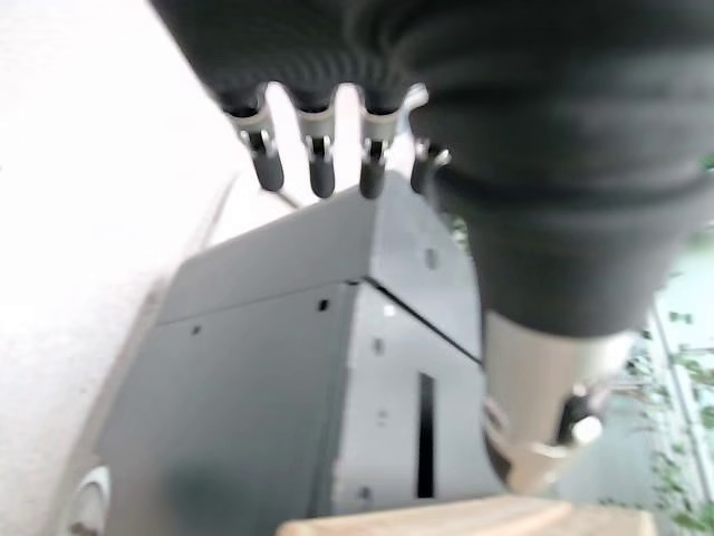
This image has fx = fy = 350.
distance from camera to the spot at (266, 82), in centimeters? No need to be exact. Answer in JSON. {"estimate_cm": 8}
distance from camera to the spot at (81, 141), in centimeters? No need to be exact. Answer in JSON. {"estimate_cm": 55}
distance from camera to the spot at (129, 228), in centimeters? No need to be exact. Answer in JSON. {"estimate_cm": 57}
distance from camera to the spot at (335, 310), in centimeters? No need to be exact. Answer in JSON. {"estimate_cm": 27}
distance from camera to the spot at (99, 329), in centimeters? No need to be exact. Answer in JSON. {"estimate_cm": 50}
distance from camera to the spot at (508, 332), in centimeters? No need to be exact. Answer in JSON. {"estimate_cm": 8}
